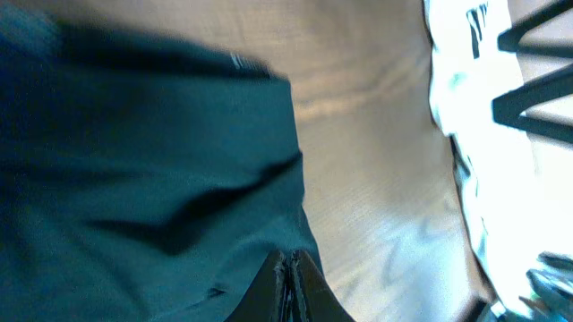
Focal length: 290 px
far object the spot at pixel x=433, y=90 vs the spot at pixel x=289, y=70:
spot at pixel x=433, y=90
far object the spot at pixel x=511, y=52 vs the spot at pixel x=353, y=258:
spot at pixel x=353, y=258
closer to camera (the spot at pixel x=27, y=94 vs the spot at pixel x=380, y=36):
spot at pixel x=27, y=94
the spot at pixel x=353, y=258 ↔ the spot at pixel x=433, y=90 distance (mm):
269
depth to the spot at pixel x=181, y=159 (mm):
203
